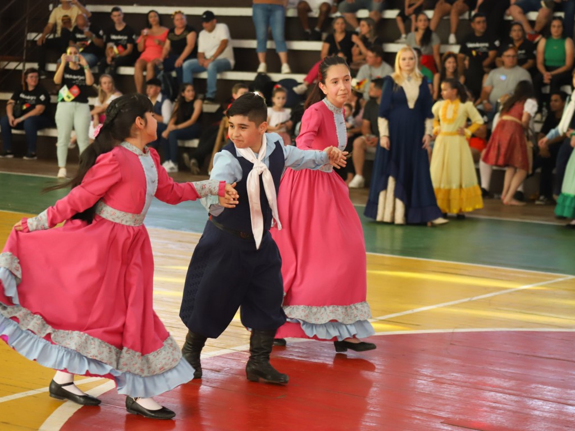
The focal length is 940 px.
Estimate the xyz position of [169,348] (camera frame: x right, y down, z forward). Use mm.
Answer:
(-479, 543, 3808)

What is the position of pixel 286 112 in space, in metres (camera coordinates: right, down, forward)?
(-0.02, -1.42, 12.91)

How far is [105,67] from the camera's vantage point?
1608 centimetres

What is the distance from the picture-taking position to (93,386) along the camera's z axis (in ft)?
13.4

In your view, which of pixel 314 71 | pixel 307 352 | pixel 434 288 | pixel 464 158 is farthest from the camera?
pixel 314 71

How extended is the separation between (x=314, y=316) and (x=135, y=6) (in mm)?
13707

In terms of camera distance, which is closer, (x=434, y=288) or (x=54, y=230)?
(x=54, y=230)

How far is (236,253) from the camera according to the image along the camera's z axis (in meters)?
4.20

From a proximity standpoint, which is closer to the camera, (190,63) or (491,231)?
(491,231)

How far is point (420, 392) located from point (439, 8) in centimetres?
1045

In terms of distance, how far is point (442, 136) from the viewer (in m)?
10.9

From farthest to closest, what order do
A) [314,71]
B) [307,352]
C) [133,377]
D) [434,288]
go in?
[314,71], [434,288], [307,352], [133,377]

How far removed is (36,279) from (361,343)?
1872mm

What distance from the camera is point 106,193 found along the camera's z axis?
3803mm

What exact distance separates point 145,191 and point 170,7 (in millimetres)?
13947

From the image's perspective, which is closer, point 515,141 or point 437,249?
point 437,249

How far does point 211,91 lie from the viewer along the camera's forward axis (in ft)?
49.1

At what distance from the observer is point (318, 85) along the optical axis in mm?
5235

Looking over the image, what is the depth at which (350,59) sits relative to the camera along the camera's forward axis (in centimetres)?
1405

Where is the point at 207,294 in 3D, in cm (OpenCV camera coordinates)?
(-36, 36, 421)

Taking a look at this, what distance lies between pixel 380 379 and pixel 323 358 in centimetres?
45

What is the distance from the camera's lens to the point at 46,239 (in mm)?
3769

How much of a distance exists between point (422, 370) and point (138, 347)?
154 cm
